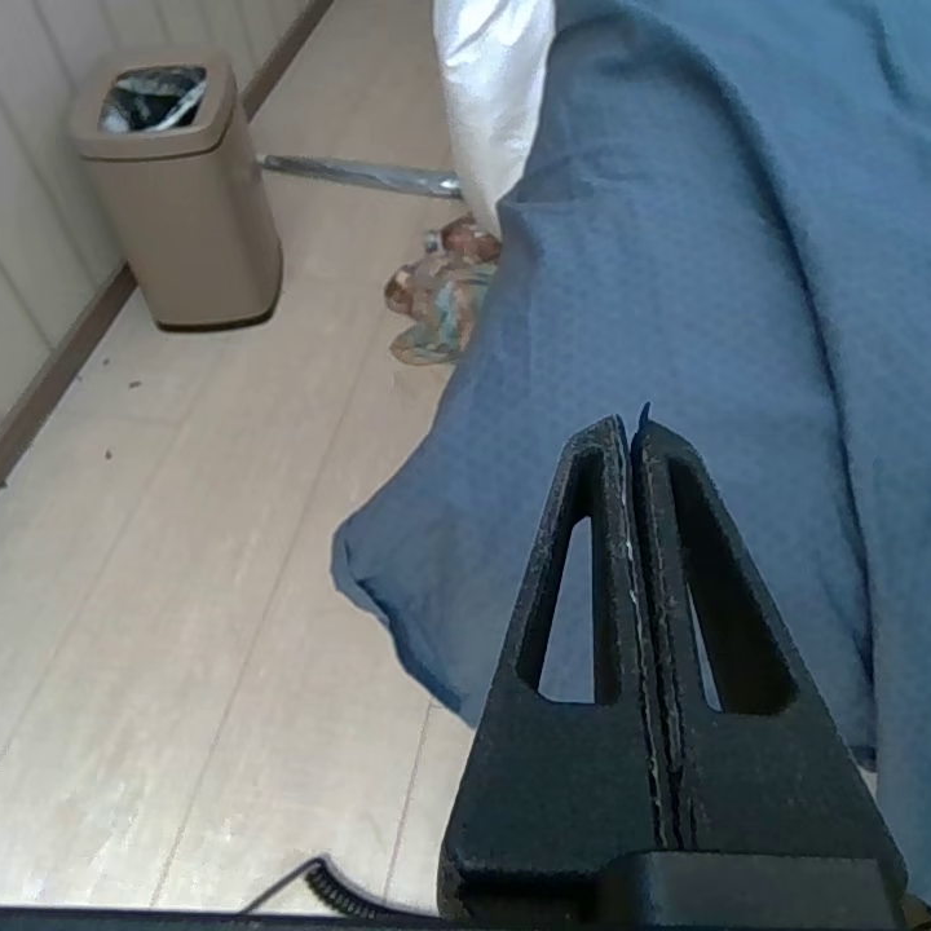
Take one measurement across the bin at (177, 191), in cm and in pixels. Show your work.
Real span: about 21.5 cm
Edge pixels: (105, 211), (262, 168)
Span in pixels = sqrt((262 - 105)^2 + (211 - 168)^2) = 163 px
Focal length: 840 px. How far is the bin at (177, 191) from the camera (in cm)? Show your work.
Distance = focal length * real span / span in pixels = 840 * 21.5 / 163 = 110.8 cm
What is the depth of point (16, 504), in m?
1.075
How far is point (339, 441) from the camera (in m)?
1.146
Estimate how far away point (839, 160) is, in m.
0.392
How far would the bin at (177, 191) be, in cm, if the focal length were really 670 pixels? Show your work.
Distance = focal length * real span / span in pixels = 670 * 21.5 / 163 = 88.4 cm
